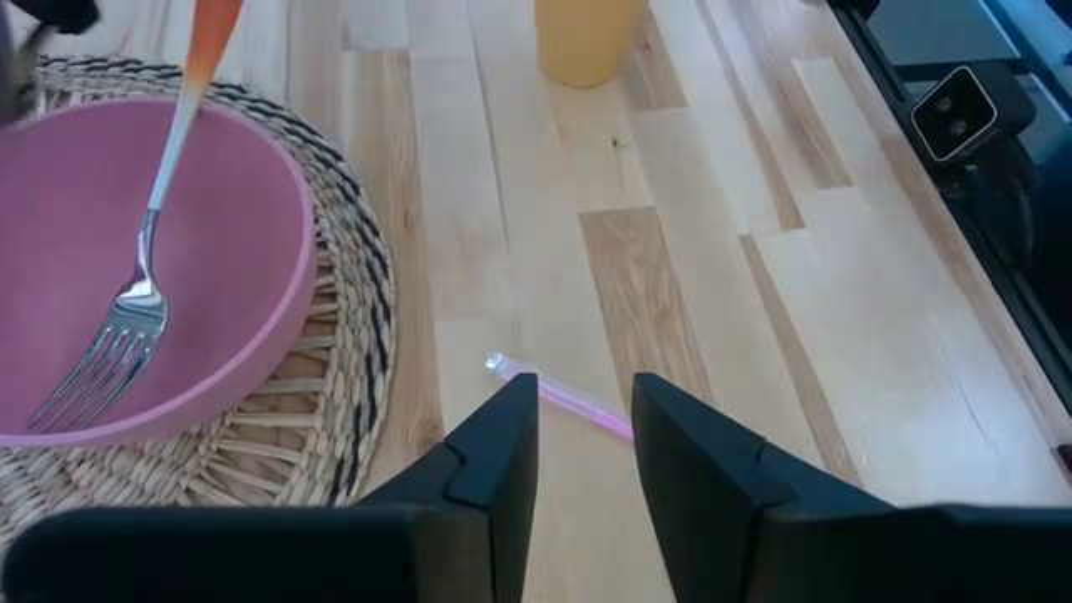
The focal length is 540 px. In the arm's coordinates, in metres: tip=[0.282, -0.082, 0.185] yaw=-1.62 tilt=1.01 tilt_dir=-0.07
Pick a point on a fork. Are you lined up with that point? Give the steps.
Fork: at (118, 357)
Going straight down, the gripper lands at: (554, 568)
Gap right in the picture ≈ -0.182 m
Gap up in the picture ≈ 0.067 m
Picture right, in the arm's axes = (cos(yaw), sin(yaw)) = (cos(-1.62), sin(-1.62)) = (-0.049, -0.999)
Picture up, in the arm's axes = (-sin(yaw), cos(yaw)) = (0.999, -0.049)
Move = gap right * picture right + gap up * picture up = -0.182 * (-0.049, -0.999) + 0.067 * (0.999, -0.049) = (0.076, 0.179) m
Goal = tip + move = (0.282, -0.082) + (0.076, 0.179) = (0.358, 0.097) m
Length of the move = sqrt(0.076^2 + 0.179^2) = 0.194 m
Lined up (within 0.02 m)? 0.194 >= 0.02, so no
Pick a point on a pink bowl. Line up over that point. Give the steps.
Pink bowl: at (79, 158)
Going straight down, the gripper lands at: (554, 568)
Gap right in the picture ≈ -0.207 m
Gap up in the picture ≈ 0.140 m
Picture right, in the arm's axes = (cos(yaw), sin(yaw)) = (cos(-1.62), sin(-1.62)) = (-0.049, -0.999)
Picture up, in the arm's axes = (-sin(yaw), cos(yaw)) = (0.999, -0.049)
Move = gap right * picture right + gap up * picture up = -0.207 * (-0.049, -0.999) + 0.140 * (0.999, -0.049) = (0.150, 0.200) m
Goal = tip + move = (0.282, -0.082) + (0.150, 0.200) = (0.432, 0.118) m
Length of the move = sqrt(0.150^2 + 0.200^2) = 0.250 m
Lined up to begin with (within 0.02 m)? 0.250 >= 0.02, so no
